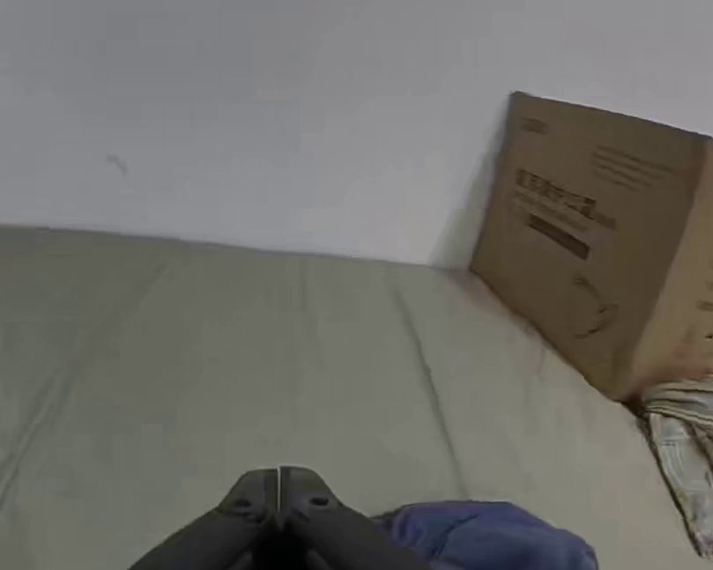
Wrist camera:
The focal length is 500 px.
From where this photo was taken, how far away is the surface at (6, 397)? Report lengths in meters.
about 0.475 m

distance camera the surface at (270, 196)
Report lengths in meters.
about 1.118 m

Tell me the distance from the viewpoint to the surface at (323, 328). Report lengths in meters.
about 0.847 m

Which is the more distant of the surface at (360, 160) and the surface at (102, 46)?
the surface at (360, 160)

